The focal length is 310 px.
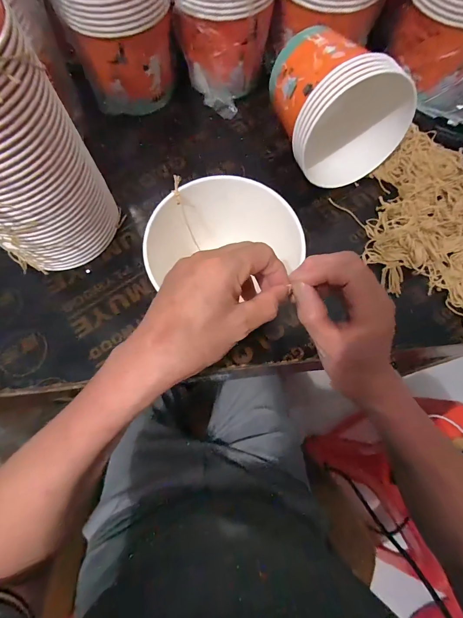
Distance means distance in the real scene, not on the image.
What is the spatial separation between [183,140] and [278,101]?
19.5 cm

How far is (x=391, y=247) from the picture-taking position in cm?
44.9

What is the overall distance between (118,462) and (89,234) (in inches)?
18.13

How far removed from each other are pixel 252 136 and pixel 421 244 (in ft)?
1.13

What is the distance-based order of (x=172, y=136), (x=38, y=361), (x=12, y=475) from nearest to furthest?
(x=12, y=475) < (x=38, y=361) < (x=172, y=136)

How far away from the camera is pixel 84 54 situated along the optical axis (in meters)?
0.48

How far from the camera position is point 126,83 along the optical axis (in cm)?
51.9

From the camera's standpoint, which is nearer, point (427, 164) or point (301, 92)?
point (301, 92)

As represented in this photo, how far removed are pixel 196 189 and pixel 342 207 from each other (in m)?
0.27

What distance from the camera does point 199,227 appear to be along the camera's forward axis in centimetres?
36.5

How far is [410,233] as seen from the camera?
1.397 ft

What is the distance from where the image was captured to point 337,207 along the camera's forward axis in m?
0.50

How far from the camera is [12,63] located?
10.32 inches

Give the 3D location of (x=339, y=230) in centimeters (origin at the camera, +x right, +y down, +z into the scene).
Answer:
(17.0, -12.4, 49.5)

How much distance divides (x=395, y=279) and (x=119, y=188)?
0.47 metres

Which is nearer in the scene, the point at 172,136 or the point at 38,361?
the point at 38,361

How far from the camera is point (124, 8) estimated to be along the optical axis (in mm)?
448

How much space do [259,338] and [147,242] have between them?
7.46 inches

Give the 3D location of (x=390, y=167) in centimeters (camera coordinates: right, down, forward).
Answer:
(25.8, -23.0, 50.8)

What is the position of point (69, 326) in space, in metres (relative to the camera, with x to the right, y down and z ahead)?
(-0.221, 0.023, 0.427)

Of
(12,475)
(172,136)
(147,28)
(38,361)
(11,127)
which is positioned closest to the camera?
(12,475)

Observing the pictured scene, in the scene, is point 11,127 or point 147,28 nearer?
point 11,127

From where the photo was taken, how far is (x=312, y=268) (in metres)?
0.28
